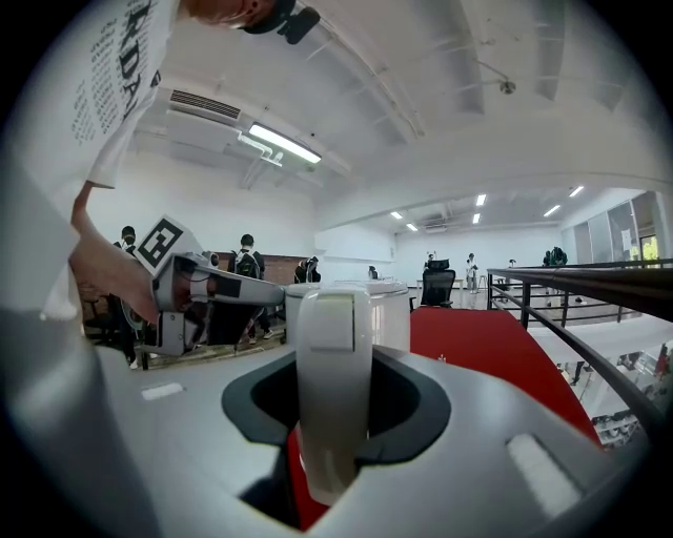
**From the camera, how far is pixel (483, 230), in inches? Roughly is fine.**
~161 inches

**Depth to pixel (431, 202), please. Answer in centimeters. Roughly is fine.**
~215 centimeters

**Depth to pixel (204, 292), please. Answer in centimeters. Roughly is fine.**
~13 centimeters

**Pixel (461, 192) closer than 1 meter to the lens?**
Nope

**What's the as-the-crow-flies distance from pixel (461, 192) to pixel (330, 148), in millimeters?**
~2128 millimeters

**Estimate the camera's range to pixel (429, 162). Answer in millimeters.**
~2030 millimeters

